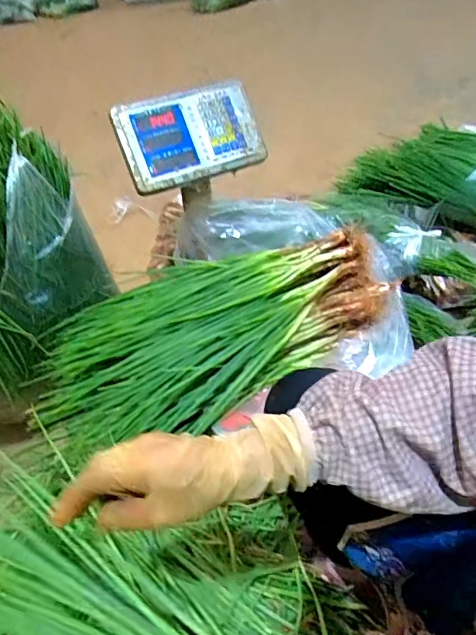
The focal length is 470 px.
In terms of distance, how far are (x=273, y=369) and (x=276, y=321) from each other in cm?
7.4

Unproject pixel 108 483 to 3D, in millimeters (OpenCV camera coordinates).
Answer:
(-94, 120, 338)

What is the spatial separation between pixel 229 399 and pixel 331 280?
0.25 meters

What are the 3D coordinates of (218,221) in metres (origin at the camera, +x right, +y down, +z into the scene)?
(-0.036, -0.174, 0.854)

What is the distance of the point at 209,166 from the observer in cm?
80.6

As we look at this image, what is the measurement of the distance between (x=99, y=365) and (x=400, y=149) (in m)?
0.77

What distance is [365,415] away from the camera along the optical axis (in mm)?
352

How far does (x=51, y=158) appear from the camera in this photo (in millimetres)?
740

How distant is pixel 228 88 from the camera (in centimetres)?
81.3

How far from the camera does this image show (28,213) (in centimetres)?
69.9

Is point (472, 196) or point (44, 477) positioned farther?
point (472, 196)

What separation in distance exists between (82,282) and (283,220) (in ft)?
1.25

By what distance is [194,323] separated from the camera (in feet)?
2.40

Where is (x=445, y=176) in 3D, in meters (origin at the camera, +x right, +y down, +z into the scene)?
(0.444, -0.301, 1.002)

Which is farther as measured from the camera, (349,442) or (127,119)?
(127,119)

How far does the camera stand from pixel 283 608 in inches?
23.21

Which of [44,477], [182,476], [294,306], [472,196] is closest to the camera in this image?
[182,476]

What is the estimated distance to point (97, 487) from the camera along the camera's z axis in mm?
339

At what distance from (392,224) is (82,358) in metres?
0.65

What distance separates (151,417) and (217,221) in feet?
1.24

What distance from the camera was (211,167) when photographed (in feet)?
2.65

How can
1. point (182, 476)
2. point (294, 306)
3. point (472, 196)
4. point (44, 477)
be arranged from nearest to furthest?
point (182, 476), point (294, 306), point (44, 477), point (472, 196)

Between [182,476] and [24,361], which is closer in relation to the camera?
[182,476]
